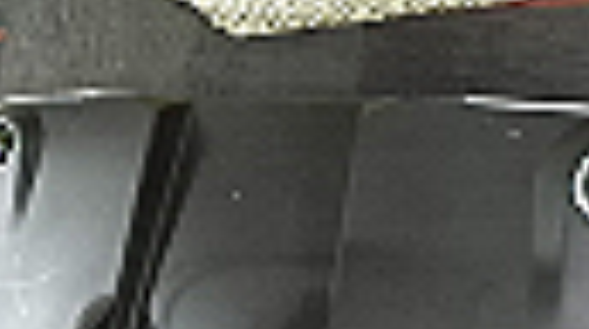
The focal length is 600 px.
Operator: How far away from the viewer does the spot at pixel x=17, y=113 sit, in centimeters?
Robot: Roughly 58.5cm.
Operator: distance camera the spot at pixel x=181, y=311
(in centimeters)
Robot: It's roughly 50.5cm from the lens.
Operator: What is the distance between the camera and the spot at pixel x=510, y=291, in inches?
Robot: Roughly 15.4in from the viewpoint.
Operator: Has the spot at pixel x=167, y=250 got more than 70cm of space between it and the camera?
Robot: no
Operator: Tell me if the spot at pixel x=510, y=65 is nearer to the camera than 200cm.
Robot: yes
